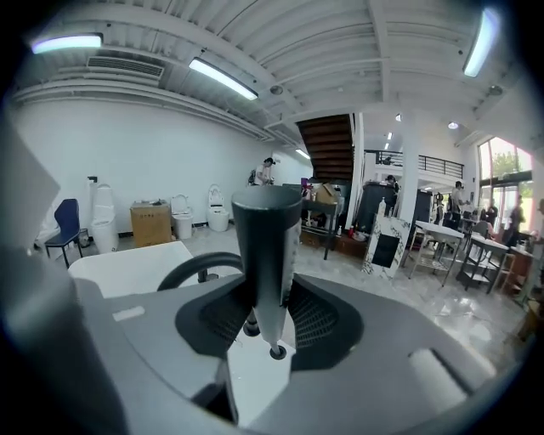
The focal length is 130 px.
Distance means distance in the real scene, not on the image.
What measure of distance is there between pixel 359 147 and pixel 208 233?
3592mm

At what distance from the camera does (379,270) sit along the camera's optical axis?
1369mm

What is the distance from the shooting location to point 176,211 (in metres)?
2.183

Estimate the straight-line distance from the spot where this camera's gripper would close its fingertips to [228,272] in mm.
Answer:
1533

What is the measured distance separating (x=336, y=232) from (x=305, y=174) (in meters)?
5.147

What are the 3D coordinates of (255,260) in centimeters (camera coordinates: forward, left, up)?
(6.7, 0.9, -2.5)

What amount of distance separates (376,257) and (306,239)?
1.303 m

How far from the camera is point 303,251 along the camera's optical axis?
6.999 feet

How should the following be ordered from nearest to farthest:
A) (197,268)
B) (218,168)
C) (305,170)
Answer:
(197,268), (218,168), (305,170)

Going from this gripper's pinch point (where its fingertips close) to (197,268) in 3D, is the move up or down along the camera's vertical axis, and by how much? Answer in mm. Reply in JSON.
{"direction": "down", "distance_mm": 29}

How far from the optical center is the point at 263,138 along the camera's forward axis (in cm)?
374.2

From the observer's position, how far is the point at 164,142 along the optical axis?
1.892 meters

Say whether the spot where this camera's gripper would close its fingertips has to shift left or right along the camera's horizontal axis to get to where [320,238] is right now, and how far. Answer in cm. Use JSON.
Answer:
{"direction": "right", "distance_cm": 93.7}

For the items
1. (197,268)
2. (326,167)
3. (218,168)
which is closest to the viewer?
(197,268)

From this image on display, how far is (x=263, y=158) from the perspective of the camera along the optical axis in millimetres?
4124

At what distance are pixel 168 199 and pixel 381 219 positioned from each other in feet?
11.975

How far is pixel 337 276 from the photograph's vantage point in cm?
144.6

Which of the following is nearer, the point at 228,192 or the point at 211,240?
the point at 211,240

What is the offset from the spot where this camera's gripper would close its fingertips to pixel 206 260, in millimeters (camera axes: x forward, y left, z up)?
(74, 96, -19)

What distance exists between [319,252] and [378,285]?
104.7 cm

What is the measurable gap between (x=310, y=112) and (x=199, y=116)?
2.459 metres

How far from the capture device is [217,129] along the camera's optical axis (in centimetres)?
270.1

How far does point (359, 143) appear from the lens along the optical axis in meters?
2.082

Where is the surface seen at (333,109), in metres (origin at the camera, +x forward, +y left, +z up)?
(1.922, -1.172, 2.014)

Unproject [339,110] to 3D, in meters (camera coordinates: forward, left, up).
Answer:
(1.928, -1.301, 2.004)

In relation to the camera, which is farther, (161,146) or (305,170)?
(305,170)
